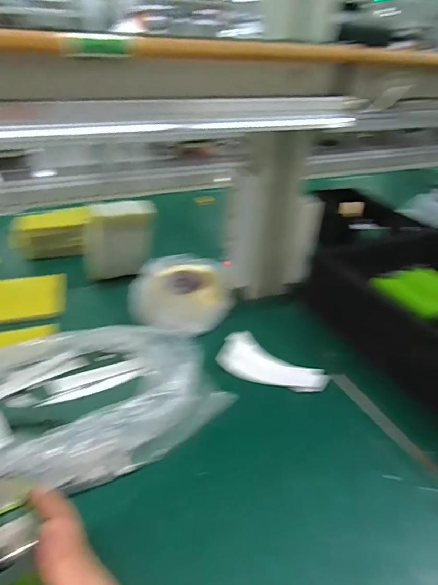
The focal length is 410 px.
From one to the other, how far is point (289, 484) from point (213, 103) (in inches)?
19.89

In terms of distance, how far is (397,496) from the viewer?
0.486 metres

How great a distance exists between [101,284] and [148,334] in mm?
312

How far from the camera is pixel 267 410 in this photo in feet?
1.932

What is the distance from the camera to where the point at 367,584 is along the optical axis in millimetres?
443

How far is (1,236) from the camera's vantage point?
1.008m

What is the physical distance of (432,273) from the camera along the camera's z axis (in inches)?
29.70

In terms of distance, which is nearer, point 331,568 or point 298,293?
point 331,568

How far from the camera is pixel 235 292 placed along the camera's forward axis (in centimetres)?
78.0

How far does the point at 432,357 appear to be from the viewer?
61.6cm

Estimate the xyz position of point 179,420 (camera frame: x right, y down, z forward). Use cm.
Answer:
(-5.2, 16.9, 53.7)

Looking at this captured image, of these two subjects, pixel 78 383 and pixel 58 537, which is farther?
pixel 78 383

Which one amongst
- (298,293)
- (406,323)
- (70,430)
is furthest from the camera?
(298,293)

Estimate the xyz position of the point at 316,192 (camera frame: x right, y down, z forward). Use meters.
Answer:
(0.267, -0.272, 1.109)

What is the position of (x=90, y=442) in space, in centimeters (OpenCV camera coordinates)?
(-14.4, 16.7, 45.5)

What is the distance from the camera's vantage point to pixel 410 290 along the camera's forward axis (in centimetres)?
72.4

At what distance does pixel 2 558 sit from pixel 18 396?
0.273m

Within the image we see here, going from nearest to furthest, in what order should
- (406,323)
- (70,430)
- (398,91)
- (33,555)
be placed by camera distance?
(33,555) < (70,430) < (398,91) < (406,323)

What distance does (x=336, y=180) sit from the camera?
6.119 feet

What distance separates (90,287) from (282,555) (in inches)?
24.16

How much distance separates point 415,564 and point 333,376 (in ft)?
0.839

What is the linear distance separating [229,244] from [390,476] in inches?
18.24

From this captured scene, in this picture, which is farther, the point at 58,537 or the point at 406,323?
the point at 406,323
